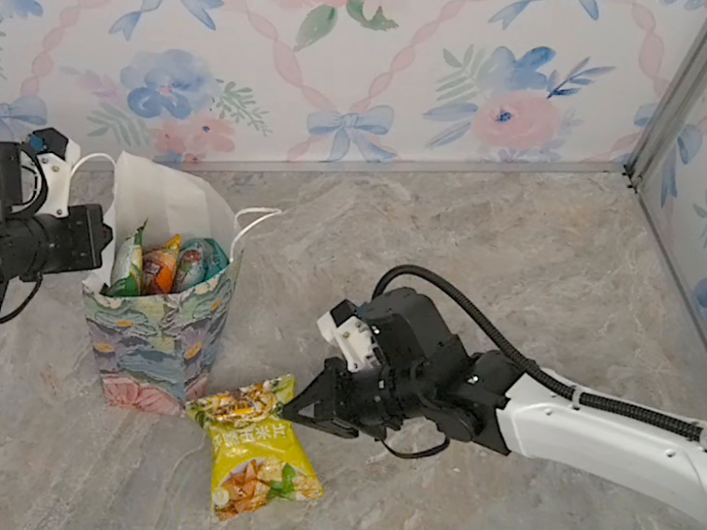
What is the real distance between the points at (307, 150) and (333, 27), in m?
0.24
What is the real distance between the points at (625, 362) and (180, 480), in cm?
62.3
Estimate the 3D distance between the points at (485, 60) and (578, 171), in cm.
28.5
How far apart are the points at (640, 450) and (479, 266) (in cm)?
60.8
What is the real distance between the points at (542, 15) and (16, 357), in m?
0.89
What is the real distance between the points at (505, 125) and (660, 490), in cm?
80.2
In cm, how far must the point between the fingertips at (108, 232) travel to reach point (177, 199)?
10.1
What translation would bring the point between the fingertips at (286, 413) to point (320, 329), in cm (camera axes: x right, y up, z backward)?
3.8, 9.5, 0.6
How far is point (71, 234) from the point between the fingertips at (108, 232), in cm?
10.4
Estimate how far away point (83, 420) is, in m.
0.94
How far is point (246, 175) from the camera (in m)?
1.22
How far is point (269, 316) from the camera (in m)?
1.05
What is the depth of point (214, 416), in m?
0.82
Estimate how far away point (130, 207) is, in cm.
94.8
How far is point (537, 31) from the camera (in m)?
1.06
